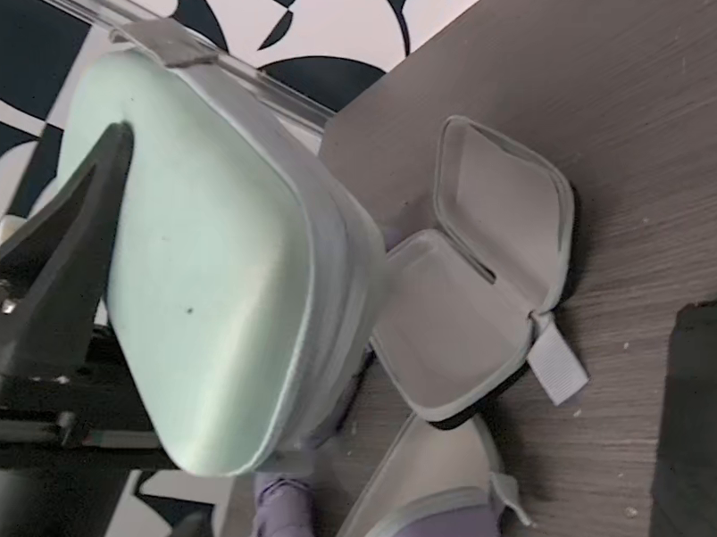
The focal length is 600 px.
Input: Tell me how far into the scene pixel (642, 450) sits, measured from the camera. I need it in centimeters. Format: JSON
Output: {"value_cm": 26.0}
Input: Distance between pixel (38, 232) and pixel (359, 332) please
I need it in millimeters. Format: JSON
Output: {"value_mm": 133}
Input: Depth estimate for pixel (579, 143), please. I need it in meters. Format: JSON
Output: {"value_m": 0.358}
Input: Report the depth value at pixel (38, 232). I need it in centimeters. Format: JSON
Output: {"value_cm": 23.5}
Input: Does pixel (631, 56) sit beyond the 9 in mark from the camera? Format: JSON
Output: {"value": true}
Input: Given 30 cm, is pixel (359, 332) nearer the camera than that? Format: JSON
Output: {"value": true}
